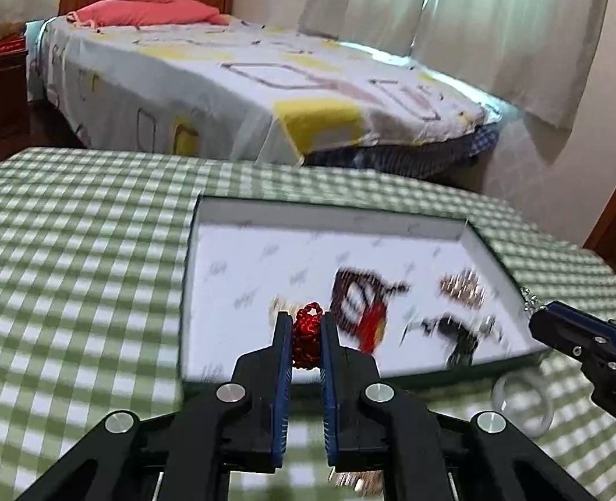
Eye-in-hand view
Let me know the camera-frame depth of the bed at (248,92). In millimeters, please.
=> That's 558mm.
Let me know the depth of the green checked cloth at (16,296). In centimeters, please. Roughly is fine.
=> Depth: 23cm.
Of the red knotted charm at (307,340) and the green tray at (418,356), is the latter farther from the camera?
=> yes
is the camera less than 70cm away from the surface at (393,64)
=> no
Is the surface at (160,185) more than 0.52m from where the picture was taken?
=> no
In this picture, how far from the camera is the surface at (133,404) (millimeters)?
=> I'd estimate 198mm.
